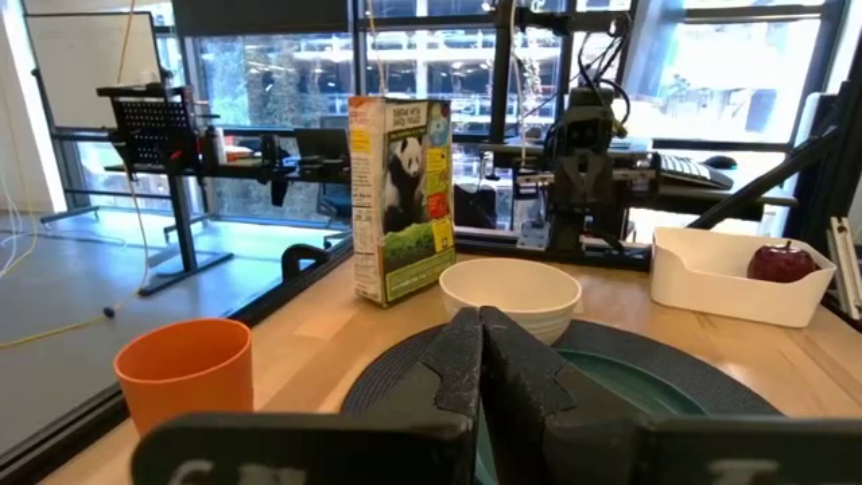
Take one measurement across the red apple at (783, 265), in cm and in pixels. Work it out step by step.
True span ≈ 5.0 cm
Opposite edges: (783, 245), (783, 282)
Apparent span = 282 − 245 = 37 px
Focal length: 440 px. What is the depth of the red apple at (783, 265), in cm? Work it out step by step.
Depth = focal length × true span / apparent span = 440 × 5.0 / 37 = 59.5 cm
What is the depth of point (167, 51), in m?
3.82
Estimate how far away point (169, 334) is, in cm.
30.0
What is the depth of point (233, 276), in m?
2.98
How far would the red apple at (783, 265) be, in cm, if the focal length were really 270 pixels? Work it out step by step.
Depth = focal length × true span / apparent span = 270 × 5.0 / 37 = 36.5 cm
